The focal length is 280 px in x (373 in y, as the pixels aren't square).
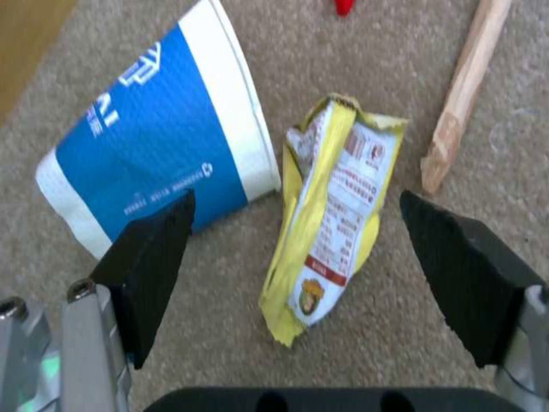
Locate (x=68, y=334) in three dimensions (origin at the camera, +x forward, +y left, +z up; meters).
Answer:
(0.065, 0.050, -0.023)

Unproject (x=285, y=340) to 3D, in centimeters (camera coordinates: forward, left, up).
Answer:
(15.2, -0.5, -5.6)

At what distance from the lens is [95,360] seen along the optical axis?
0.061 metres

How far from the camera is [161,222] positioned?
0.101m

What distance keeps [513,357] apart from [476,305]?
0.044 ft

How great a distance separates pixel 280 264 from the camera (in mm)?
140

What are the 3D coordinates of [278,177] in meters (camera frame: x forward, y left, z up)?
(0.165, -0.001, 0.012)

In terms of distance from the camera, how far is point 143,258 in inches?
3.46

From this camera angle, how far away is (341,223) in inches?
5.71

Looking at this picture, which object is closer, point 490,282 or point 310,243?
point 490,282

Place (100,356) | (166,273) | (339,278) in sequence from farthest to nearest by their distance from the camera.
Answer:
(339,278), (166,273), (100,356)

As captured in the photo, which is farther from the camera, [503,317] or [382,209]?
[382,209]

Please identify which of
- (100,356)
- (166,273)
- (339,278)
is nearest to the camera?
(100,356)

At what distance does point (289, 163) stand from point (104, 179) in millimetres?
98

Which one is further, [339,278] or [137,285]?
[339,278]

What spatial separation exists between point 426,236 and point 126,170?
14.1 centimetres

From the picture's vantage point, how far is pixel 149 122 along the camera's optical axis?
13.6 cm

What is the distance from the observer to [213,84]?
13.6 centimetres

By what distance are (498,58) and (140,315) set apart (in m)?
0.208

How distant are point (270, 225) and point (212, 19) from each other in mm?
94

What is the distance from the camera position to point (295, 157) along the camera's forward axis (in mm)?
157

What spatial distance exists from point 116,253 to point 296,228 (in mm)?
78

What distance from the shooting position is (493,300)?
0.078 m
